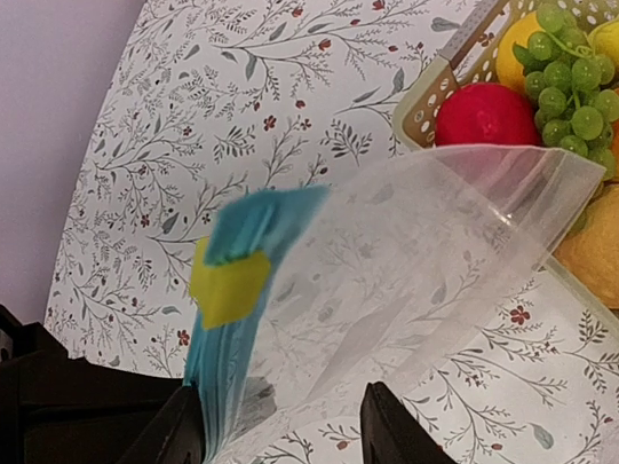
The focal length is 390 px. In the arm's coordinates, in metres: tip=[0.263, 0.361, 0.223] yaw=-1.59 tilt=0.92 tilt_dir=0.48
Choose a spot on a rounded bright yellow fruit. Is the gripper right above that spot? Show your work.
Rounded bright yellow fruit: at (508, 71)
Going straight down, the gripper lands at: (433, 347)
Error right in the image ≈ 0.095 m
Error up in the image ≈ 0.178 m
Image right, in the arm's axes = (cos(yaw), sin(yaw)) = (cos(-1.59), sin(-1.59)) = (-0.019, -1.000)
Image up, in the arm's axes = (-sin(yaw), cos(yaw)) = (1.000, -0.019)
Move = error right * image right + error up * image up = 0.095 * (-0.019, -1.000) + 0.178 * (1.000, -0.019) = (0.176, -0.098) m
Goal = tip + move = (0.263, 0.361) + (0.176, -0.098) = (0.439, 0.263) m
Length of the move = sqrt(0.176^2 + (-0.098)^2) = 0.201 m
Lined up (within 0.02 m)? 0.201 >= 0.02, so no
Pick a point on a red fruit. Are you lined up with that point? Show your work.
Red fruit: at (485, 112)
Going straight down, the gripper lands at: (433, 347)
Error right in the image ≈ 0.068 m
Error up in the image ≈ 0.137 m
Image right, in the arm's axes = (cos(yaw), sin(yaw)) = (cos(-1.59), sin(-1.59)) = (-0.019, -1.000)
Image up, in the arm's axes = (-sin(yaw), cos(yaw)) = (1.000, -0.019)
Move = error right * image right + error up * image up = 0.068 * (-0.019, -1.000) + 0.137 * (1.000, -0.019) = (0.136, -0.071) m
Goal = tip + move = (0.263, 0.361) + (0.136, -0.071) = (0.399, 0.290) m
Length of the move = sqrt(0.136^2 + (-0.071)^2) = 0.153 m
Lined up (within 0.02 m)? 0.153 >= 0.02, so no
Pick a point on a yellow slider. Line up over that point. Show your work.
Yellow slider: at (225, 290)
Going straight down, the gripper lands at: (433, 347)
Error right in the image ≈ 0.018 m, after correcting for the viewing angle (in raw pixels, the point is left of the landing spot)
Error up in the image ≈ 0.025 m
Image right, in the arm's axes = (cos(yaw), sin(yaw)) = (cos(-1.59), sin(-1.59)) = (-0.019, -1.000)
Image up, in the arm's axes = (-sin(yaw), cos(yaw)) = (1.000, -0.019)
Move = error right * image right + error up * image up = 0.018 * (-0.019, -1.000) + 0.025 * (1.000, -0.019) = (0.025, -0.018) m
Goal = tip + move = (0.263, 0.361) + (0.025, -0.018) = (0.288, 0.343) m
Length of the move = sqrt(0.025^2 + (-0.018)^2) = 0.031 m
Lined up before moving (within 0.02 m)? 0.031 >= 0.02, so no
